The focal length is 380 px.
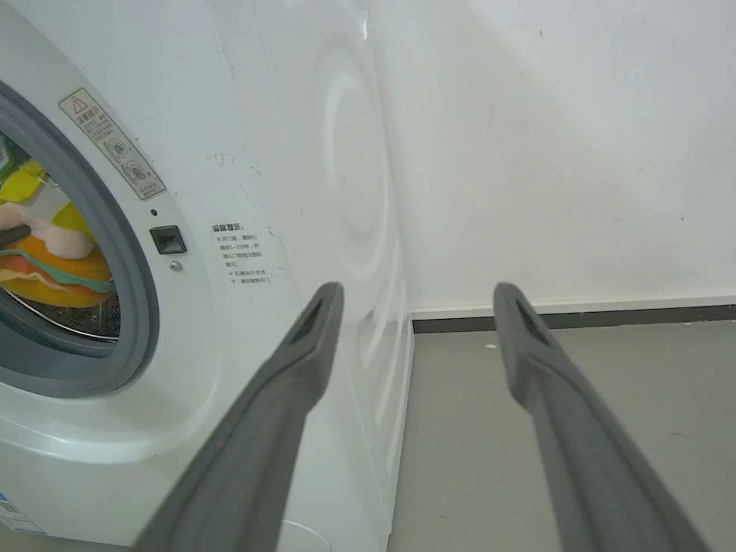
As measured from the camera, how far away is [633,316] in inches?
30.01

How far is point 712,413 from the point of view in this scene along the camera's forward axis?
565 millimetres

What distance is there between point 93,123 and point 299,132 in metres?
0.137

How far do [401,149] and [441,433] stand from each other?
1.740 feet

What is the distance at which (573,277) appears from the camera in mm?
756

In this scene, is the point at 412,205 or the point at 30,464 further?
the point at 412,205

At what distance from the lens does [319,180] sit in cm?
33.9

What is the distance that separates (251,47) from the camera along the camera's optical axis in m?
0.238

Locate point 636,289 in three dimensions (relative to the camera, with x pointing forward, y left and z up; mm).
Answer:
(739, -569, -29)

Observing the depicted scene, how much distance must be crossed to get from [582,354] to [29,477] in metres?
0.914

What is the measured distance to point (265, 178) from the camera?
247 mm

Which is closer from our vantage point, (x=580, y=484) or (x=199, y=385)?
(x=580, y=484)

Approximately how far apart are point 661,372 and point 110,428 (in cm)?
87.8

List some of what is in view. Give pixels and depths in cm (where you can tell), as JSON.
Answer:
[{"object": "toy", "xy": [37, 264], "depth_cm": 38.5}, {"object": "grey door ring", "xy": [140, 307]}]

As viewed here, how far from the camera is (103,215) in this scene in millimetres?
303

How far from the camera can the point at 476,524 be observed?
518 mm

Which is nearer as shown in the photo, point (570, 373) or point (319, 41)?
point (570, 373)

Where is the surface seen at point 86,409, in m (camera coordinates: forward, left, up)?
(0.443, 0.311, -0.148)
